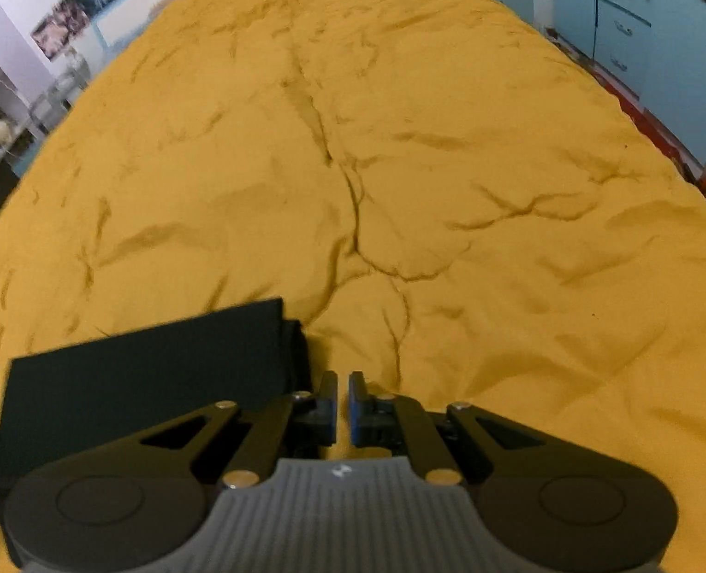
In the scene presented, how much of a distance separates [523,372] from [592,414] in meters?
0.041

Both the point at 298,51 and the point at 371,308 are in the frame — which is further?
the point at 298,51

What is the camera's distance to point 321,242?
0.749 feet

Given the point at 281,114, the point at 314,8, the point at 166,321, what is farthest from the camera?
the point at 314,8

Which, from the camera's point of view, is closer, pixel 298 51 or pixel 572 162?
pixel 572 162

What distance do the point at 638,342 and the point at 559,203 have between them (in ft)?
0.327

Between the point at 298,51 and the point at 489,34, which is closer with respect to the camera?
the point at 489,34

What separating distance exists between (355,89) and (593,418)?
365mm

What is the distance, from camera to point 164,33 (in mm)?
823

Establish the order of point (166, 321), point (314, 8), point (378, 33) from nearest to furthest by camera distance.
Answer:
point (166, 321) < point (378, 33) < point (314, 8)

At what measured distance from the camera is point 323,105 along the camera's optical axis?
33.3 centimetres

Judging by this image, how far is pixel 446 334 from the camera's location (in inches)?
6.76

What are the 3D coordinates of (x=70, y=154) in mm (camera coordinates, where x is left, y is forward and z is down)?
(756, 658, -367)

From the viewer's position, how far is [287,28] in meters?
0.576

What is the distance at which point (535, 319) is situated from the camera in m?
0.158

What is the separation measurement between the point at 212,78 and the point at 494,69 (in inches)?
19.20

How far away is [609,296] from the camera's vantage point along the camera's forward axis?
150 mm

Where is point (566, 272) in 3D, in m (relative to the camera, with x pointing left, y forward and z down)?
(-0.116, 0.165, -0.008)

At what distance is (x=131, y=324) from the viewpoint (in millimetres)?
252

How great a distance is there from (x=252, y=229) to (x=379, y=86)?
0.215 meters

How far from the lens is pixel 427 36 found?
39.7cm

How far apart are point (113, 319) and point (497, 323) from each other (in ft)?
1.007

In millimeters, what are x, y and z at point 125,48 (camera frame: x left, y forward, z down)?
(851, 872, -913)
